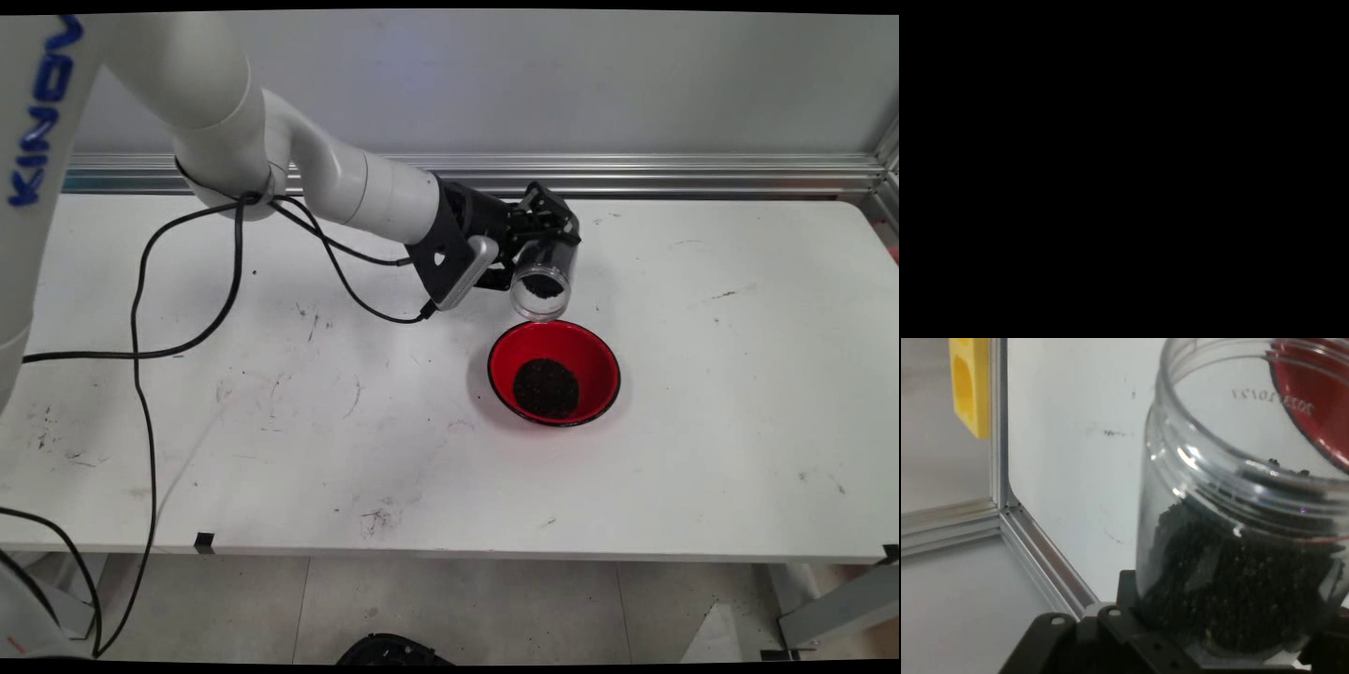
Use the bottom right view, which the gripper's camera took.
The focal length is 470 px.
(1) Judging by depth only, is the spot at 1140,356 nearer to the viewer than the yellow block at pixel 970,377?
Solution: yes
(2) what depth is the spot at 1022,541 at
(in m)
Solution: Somewhere near 0.88 m.
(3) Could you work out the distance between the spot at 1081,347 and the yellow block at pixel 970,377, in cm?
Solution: Estimated: 49 cm.
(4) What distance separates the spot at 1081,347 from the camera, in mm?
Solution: Estimated at 488 mm.
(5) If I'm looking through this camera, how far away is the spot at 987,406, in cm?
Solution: 87 cm, roughly.
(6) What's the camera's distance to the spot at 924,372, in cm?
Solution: It's 164 cm away.
